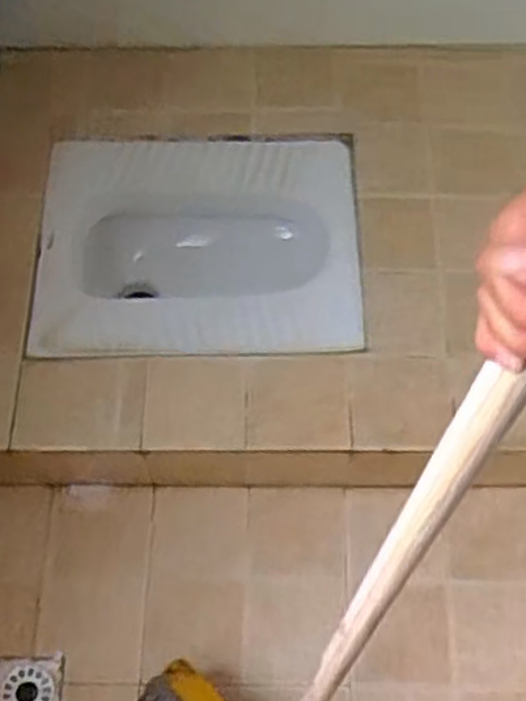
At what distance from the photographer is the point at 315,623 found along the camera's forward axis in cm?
112.9

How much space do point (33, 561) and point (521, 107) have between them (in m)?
1.052

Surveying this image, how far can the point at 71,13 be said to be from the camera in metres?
1.473

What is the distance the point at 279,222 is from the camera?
1.426 metres

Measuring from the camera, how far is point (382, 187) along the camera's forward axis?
4.407 feet

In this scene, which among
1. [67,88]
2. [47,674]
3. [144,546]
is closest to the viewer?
[47,674]

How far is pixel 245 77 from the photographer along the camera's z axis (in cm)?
145.4

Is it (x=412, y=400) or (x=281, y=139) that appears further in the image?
(x=281, y=139)

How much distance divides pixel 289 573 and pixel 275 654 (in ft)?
0.380

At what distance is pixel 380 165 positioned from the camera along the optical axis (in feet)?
4.478

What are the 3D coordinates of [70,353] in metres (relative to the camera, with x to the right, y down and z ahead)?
(-0.290, 0.007, 1.215)

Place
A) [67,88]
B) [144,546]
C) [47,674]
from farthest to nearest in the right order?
[67,88], [144,546], [47,674]

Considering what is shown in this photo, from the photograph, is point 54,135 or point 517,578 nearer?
point 517,578

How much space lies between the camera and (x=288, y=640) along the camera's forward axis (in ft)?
3.678

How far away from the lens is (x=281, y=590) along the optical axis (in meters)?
1.141

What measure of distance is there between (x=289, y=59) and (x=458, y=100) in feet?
1.007

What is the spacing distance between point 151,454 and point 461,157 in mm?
711

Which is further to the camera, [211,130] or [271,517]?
[211,130]

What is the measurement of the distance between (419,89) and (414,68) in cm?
4.9

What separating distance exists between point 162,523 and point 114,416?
211 millimetres

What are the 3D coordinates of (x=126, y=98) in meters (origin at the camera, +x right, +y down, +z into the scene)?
(-0.230, -0.420, 1.400)

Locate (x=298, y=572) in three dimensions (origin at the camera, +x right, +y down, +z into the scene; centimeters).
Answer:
(5.3, 32.6, 115.5)

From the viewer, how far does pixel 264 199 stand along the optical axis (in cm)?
142.2
